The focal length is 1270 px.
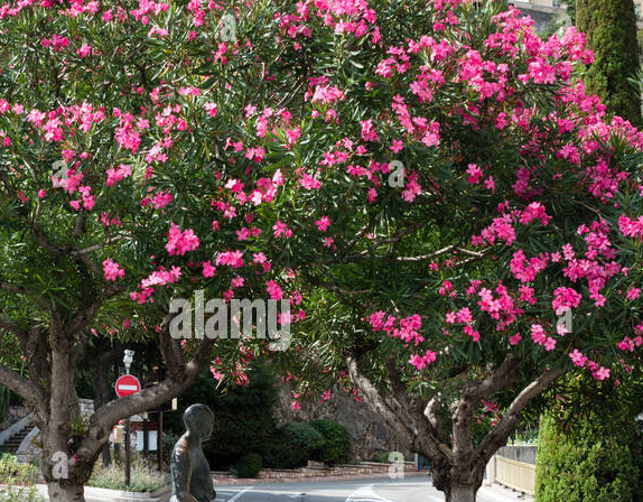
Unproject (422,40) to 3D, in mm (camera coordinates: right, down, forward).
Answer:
(647, -1349, 8433)

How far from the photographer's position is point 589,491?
655 inches

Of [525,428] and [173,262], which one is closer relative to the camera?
[173,262]

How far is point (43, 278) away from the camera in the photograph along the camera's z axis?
8594mm

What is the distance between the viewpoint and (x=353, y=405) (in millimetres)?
65766

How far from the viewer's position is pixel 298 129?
26.1ft

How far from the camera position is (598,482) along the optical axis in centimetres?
1670

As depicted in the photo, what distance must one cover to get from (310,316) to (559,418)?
2881 millimetres

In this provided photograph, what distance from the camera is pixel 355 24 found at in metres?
8.41

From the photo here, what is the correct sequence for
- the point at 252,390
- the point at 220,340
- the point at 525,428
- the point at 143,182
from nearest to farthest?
the point at 143,182, the point at 220,340, the point at 525,428, the point at 252,390

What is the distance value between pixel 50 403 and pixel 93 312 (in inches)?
36.6

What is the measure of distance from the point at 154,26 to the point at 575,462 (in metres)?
10.2

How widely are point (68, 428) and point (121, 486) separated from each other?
1041 inches

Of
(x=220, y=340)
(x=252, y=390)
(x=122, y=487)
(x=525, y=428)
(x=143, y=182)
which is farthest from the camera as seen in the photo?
(x=252, y=390)

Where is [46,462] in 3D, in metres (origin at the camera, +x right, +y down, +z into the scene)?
(-2.08, 1.59, 9.38)

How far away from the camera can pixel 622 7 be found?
1916cm

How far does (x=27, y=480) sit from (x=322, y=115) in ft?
78.2

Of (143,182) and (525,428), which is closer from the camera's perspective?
(143,182)

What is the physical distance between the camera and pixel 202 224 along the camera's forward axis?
7.82 metres

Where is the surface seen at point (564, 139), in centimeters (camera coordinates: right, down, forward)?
(171, -78, 922)

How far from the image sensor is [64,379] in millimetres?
9721

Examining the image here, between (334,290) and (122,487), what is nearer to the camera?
(334,290)

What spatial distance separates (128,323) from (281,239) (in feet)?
12.2
